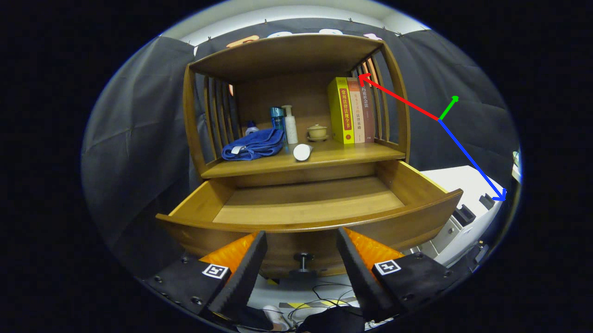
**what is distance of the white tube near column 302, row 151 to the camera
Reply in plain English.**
In this image, the depth of the white tube near column 302, row 151 is roughly 36.6 centimetres.

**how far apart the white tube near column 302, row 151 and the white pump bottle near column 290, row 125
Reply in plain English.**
The straight-line distance between the white tube near column 302, row 151 and the white pump bottle near column 290, row 125 is 33.7 centimetres.

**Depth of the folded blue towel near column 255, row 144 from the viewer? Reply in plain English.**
The camera sees the folded blue towel near column 255, row 144 at a depth of 46.7 centimetres.

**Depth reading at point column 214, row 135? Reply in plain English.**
The z-distance from the camera to point column 214, row 135 is 46.1 centimetres.

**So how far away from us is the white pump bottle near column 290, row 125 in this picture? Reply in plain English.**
From where the picture was taken, the white pump bottle near column 290, row 125 is about 64.4 centimetres away.

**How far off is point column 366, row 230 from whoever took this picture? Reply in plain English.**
In camera coordinates, point column 366, row 230 has a depth of 15.8 centimetres.

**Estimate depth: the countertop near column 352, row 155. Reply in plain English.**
The countertop near column 352, row 155 lies at roughly 38.5 centimetres from the camera.

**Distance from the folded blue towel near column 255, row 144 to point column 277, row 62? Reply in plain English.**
The segment joining point column 277, row 62 and the folded blue towel near column 255, row 144 has a length of 40.1 centimetres.

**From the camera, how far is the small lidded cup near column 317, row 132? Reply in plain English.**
The depth of the small lidded cup near column 317, row 132 is 61.8 centimetres.

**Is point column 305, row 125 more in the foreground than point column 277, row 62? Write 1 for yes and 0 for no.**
0

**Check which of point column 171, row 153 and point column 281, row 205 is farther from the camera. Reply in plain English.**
Between point column 281, row 205 and point column 171, row 153, the one that lies farther from the camera is point column 171, row 153.

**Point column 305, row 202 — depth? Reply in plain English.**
The image puts point column 305, row 202 at a depth of 42.7 centimetres.

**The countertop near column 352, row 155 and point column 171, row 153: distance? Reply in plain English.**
The direct distance between the countertop near column 352, row 155 and point column 171, row 153 works out to 99.8 centimetres.

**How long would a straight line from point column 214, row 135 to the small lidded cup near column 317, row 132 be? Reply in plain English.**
The Euclidean distance from point column 214, row 135 to the small lidded cup near column 317, row 132 measures 41.1 centimetres.

